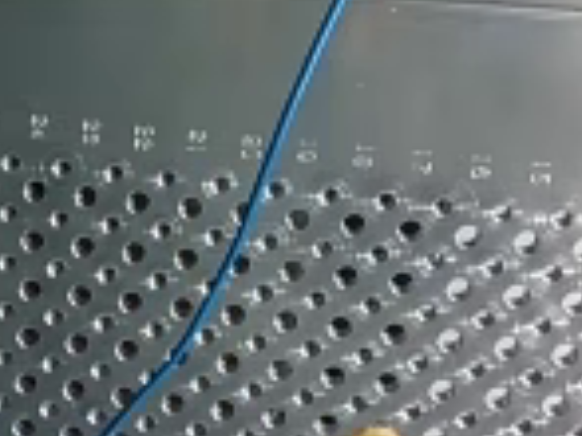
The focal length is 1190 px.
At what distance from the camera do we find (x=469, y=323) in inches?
17.80

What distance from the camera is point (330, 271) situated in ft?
1.474

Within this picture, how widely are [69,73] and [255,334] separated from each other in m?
0.121

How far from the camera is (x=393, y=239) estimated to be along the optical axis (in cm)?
44.5

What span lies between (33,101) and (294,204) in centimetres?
10.4

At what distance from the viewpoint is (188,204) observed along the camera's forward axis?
44.9cm

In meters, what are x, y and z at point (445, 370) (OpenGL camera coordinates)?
(0.057, -0.057, -0.457)

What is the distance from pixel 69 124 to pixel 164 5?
0.183 ft

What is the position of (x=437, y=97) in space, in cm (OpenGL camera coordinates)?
(5.0, 4.1, -43.2)

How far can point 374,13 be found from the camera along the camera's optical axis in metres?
0.426

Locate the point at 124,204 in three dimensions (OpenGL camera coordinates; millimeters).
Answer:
(-62, 6, -445)

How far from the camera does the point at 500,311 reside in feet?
1.478

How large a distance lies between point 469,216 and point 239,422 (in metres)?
0.117

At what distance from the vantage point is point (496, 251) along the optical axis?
0.445 meters

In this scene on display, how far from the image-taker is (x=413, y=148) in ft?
1.433

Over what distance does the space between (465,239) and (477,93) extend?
2.10 inches

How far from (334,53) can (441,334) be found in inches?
4.37

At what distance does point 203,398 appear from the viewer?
464 mm
